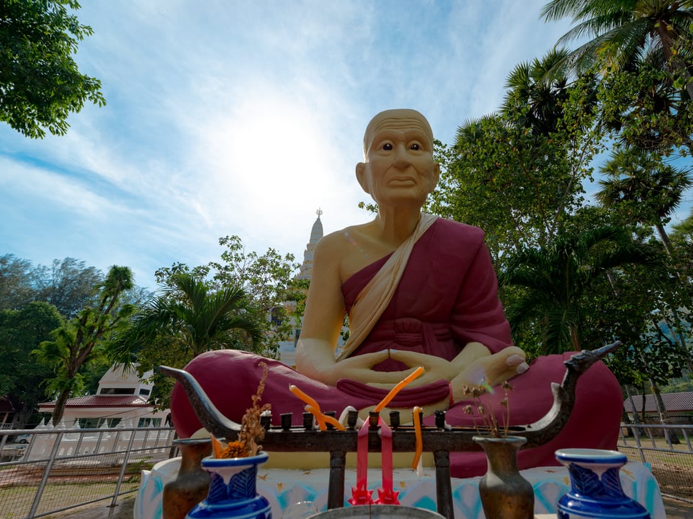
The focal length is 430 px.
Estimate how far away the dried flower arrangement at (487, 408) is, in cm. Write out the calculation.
Opposite edges: (485, 379), (485, 435)
True size ≈ 18.0 cm
Apparent size = 435 - 379 = 56 px
Depth = focal length · true size / apparent size = 430 · 18.0 / 56 = 138.2 cm
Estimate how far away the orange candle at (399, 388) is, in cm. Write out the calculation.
Opposite edges: (373, 411), (423, 366)
True size ≈ 22.7 cm
Apparent size = √((423 - 373)² + (411 - 366)²) = 67 px
Depth = focal length · true size / apparent size = 430 · 22.7 / 67 = 145.7 cm
